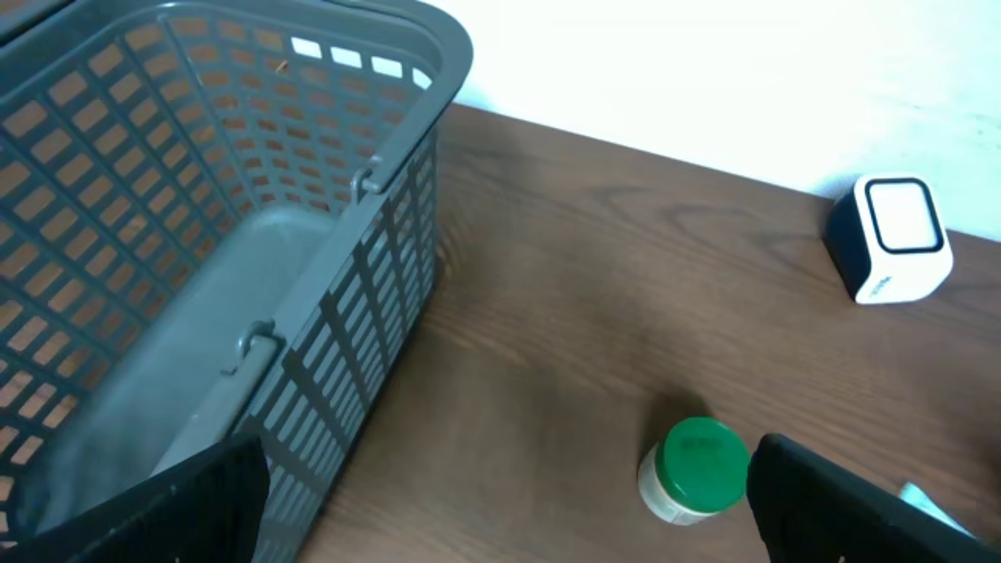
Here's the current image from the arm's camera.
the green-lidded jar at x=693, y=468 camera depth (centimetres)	37
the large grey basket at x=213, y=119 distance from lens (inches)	18
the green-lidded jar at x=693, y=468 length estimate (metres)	0.09
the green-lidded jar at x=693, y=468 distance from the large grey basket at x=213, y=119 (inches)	20
